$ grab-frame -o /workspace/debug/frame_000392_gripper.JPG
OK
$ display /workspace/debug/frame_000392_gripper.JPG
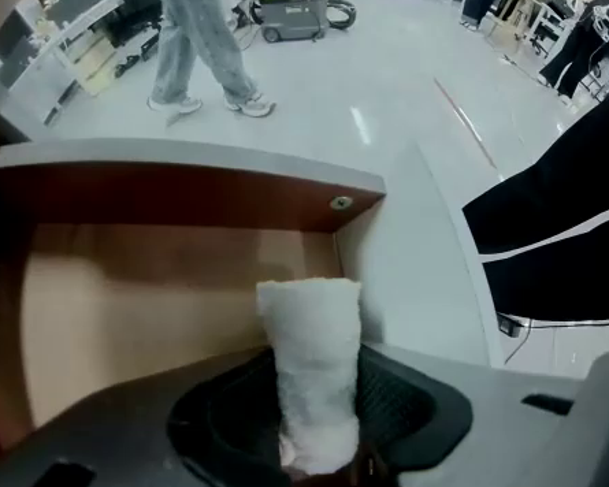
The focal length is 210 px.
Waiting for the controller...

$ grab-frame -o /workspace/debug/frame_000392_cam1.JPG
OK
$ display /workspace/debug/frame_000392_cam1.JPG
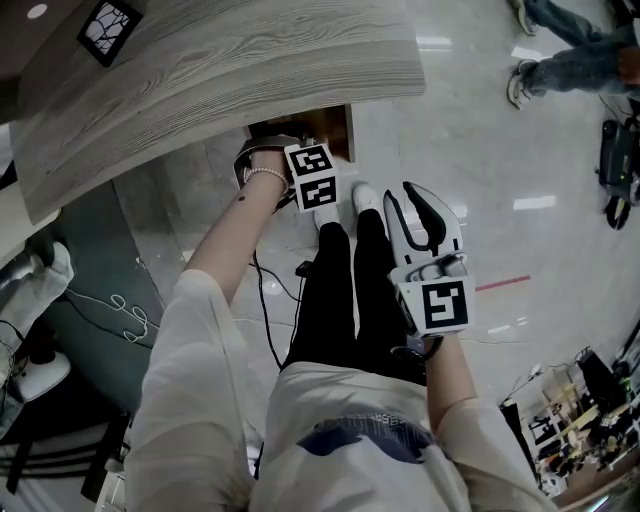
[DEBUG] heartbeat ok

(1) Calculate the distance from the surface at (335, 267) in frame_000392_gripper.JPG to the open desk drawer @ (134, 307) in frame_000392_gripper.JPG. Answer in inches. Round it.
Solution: 5 in
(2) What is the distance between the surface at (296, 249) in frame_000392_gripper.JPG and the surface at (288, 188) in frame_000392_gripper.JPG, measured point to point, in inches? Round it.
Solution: 2 in
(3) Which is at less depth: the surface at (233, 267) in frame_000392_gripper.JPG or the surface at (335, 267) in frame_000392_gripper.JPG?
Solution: the surface at (233, 267) in frame_000392_gripper.JPG
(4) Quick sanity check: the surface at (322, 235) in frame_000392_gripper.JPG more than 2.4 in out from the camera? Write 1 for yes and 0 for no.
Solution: 1
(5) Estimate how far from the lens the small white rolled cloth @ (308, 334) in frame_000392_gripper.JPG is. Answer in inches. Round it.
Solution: 3 in
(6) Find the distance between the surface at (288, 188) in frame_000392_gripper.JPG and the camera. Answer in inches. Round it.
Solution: 4 in
